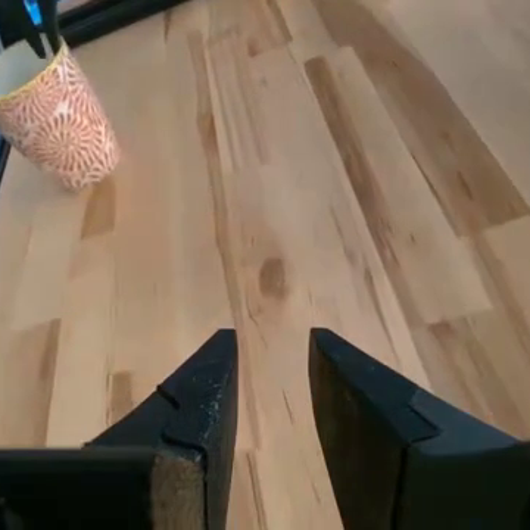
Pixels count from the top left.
How wide must the gripper open to fit around the patterned white mug at pixel 31,90?
A. 1.9 cm B. 3.1 cm C. 7.9 cm D. 4.9 cm
Answer: C
Camera distance of the patterned white mug at pixel 31,90?
A. 35.0 cm B. 20.2 cm
Answer: A
